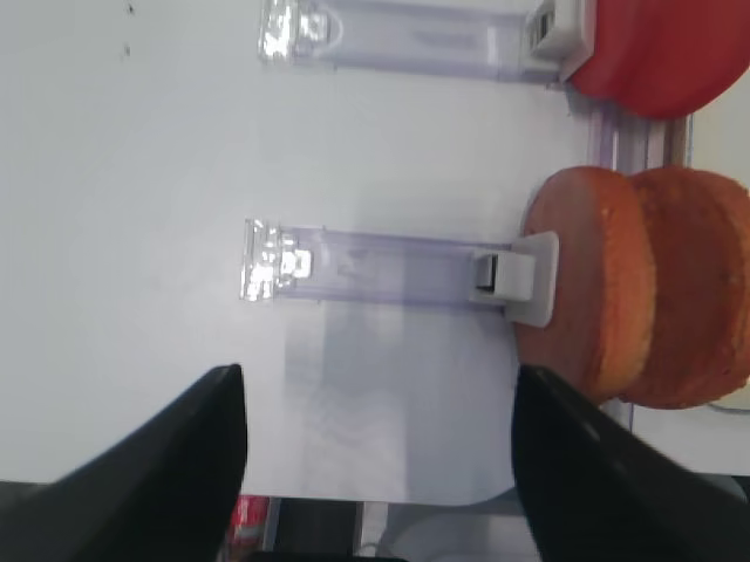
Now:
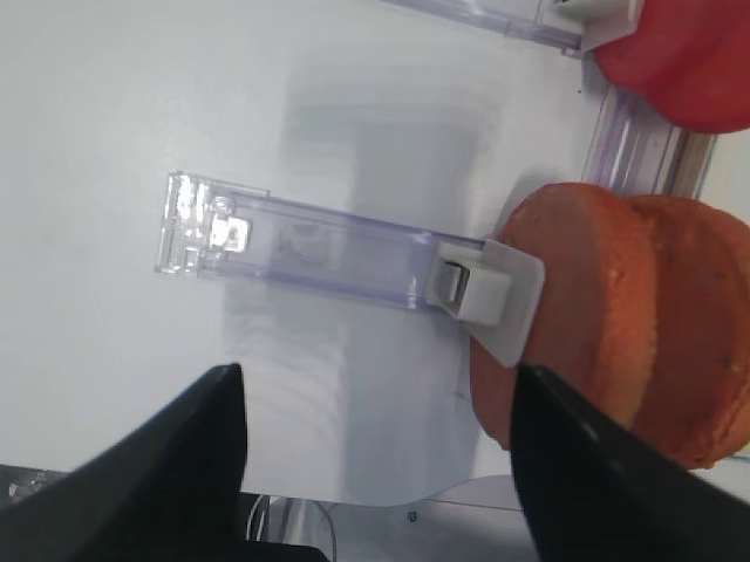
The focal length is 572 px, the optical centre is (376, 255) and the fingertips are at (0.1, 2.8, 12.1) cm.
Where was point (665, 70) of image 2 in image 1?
[622, 71]
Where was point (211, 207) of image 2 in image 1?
[280, 243]
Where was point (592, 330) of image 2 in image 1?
[598, 261]
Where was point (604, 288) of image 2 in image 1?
[600, 225]
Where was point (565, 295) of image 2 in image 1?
[575, 247]
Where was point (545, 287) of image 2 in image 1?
[561, 251]
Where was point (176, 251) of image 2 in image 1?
[254, 282]
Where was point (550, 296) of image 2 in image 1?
[565, 256]
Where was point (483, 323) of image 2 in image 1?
[517, 299]
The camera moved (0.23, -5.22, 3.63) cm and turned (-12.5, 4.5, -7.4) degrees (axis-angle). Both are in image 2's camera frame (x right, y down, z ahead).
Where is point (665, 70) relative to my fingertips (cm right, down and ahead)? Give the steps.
Same point in image 1: (622, 71)
Lens distortion: small
Corrected for the turn = (622, 71) rotated by (12.5, -4.5, 7.4) degrees = (621, -36)
Shift in y = -36 - 70 = -106 px
Pixels from centre = -36 - 255 = -291 px
Depth = (focal length * move down - pixels from centre * move ahead) / shift = (572 * (-5.22) - (-291) * 3.63) / (-106) = (-2985.84 - (-1056.33)) / (-106) = -1929.51 / (-106) = 18.2 cm
Right of the camera = (x - centre x) * depth / focal length = (665 - 376) * 18.2 / 572 = 9.2 cm
Down from the camera = (y - centre y) * depth / focal length = (70 - 255) * 18.2 / 572 = -5.9 cm
Offset = (right, down, depth) - fingertips = (9.2, -5.9, 18.2) - (0.1, 2.8, 12.1) = (9.1, -8.7, 6.1) cm
Between the fingers? no
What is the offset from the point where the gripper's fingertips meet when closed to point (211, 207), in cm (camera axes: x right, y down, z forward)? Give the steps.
Same point in image 1: (280, 243)
Lens distortion: small
Corrected for the turn = (280, 243) rotated by (12.5, -4.5, 7.4) degrees = (240, 98)
Shift in y = 98 - 207 = -109 px
Pixels from centre = 98 - 255 = -157 px
Depth = (focal length * move down - pixels from centre * move ahead) / shift = (572 * (-5.22) - (-157) * 3.63) / (-109) = (-2985.84 - (-569.91)) / (-109) = -2415.93 / (-109) = 22.2 cm
Right of the camera = (x - centre x) * depth / focal length = (211 - 376) * 22.2 / 572 = -6.4 cm
Down from the camera = (y - centre y) * depth / focal length = (207 - 255) * 22.2 / 572 = -1.9 cm
Offset = (right, down, depth) - fingertips = (-6.4, -1.9, 22.2) - (0.1, 2.8, 12.1) = (-6.5, -4.7, 10.1) cm
Between the fingers? no
